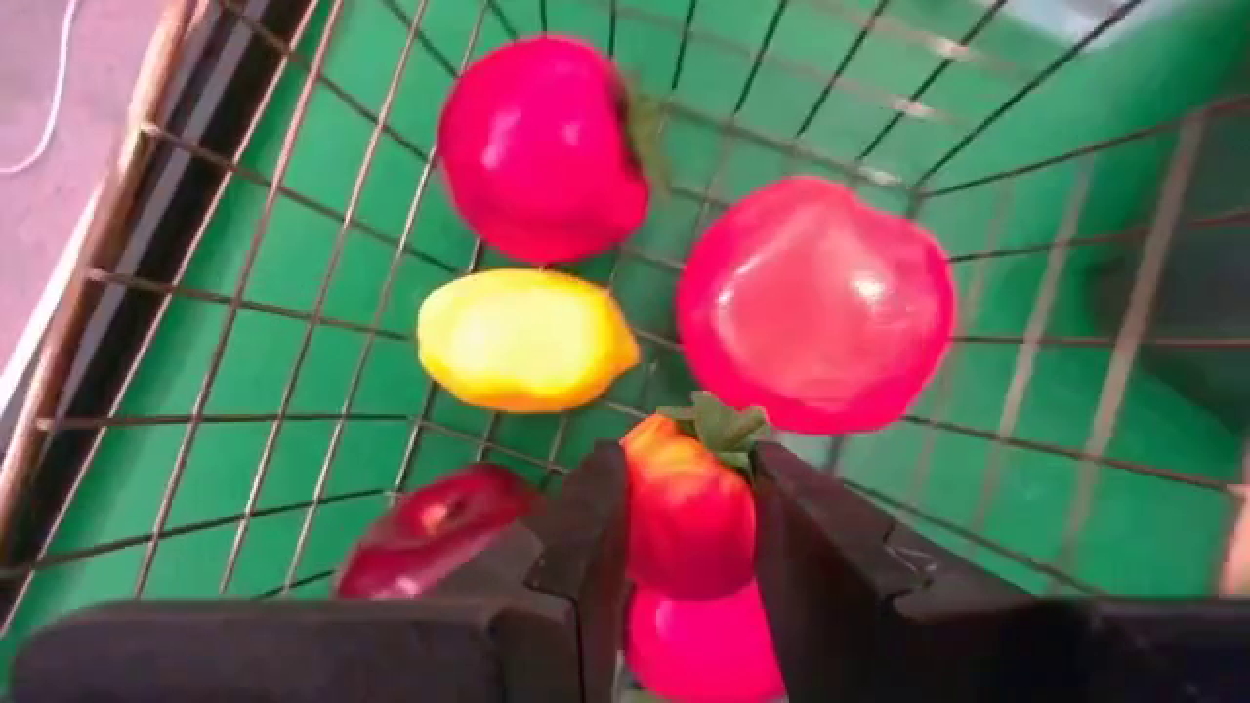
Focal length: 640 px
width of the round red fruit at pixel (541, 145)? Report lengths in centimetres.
Approximately 6.6 centimetres.
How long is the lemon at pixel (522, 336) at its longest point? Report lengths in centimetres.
Around 6.8 centimetres, longest side.
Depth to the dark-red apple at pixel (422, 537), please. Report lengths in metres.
The camera is 0.177 metres from the dark-red apple at pixel (422, 537).
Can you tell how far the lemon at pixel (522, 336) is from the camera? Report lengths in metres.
It's about 0.192 metres away.
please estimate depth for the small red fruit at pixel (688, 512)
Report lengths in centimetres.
Around 9.6 centimetres.
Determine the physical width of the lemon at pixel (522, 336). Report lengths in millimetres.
Around 45 millimetres, I'd say.
